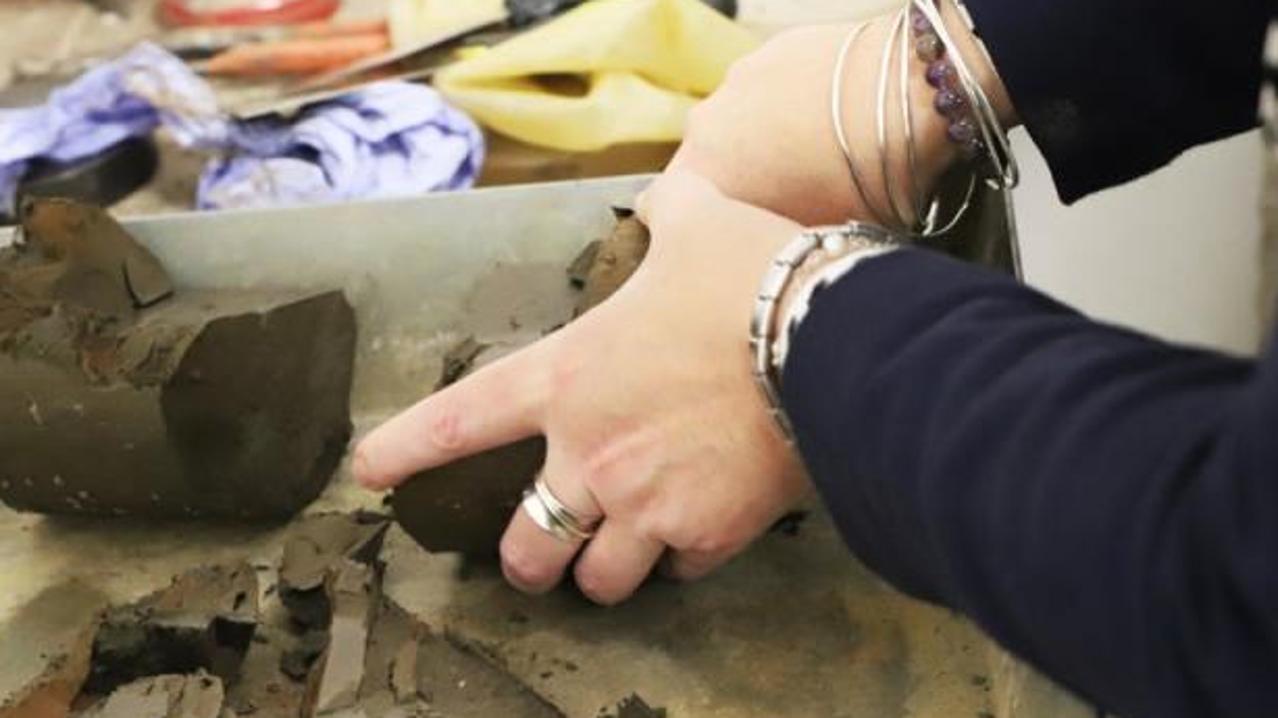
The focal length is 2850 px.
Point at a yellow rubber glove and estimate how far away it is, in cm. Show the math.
Location: (563, 55)
Edges: (388, 1), (712, 88)
Apparent span = √((712 - 388)² + (88 - 1)²) = 335 px
Physical span ≈ 14.2 cm
Depth = focal length · physical span / apparent span = 2850 · 14.2 / 335 = 120.8 cm
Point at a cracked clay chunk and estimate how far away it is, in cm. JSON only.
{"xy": [148, 381], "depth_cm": 97.8}
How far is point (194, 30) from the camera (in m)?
1.35
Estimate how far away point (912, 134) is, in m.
0.92
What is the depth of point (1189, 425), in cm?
71.5
